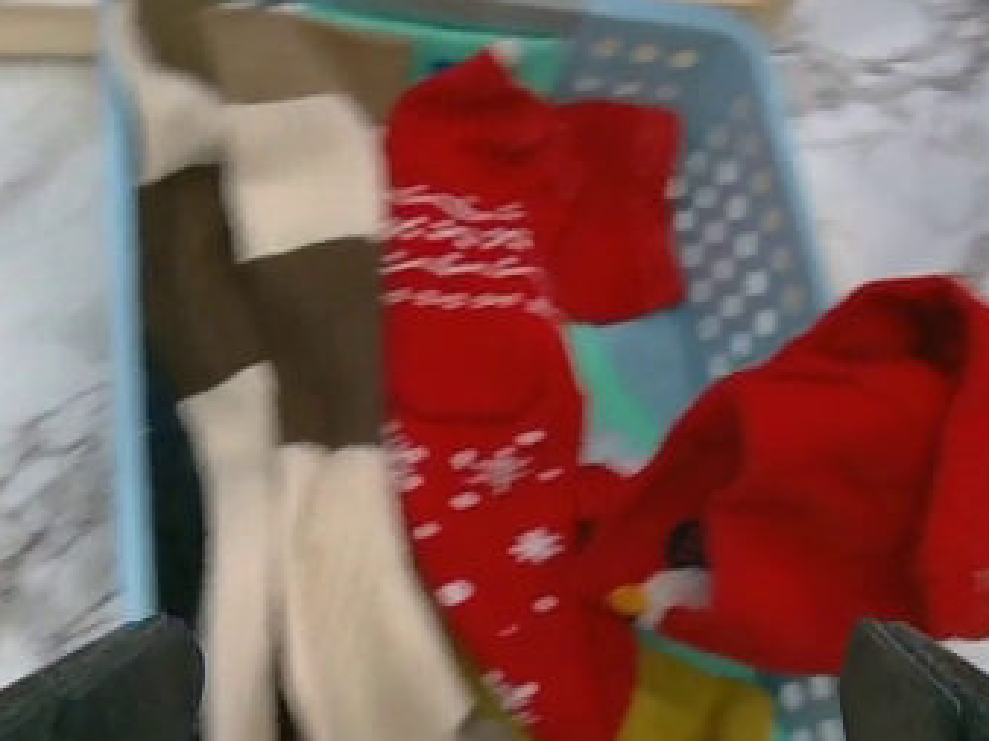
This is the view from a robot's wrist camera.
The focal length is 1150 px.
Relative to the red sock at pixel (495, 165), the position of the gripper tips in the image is lower.
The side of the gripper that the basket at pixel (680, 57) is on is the right.
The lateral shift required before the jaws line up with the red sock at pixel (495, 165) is 0.6 inches to the left.
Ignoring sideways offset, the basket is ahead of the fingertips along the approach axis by 11.2 inches.
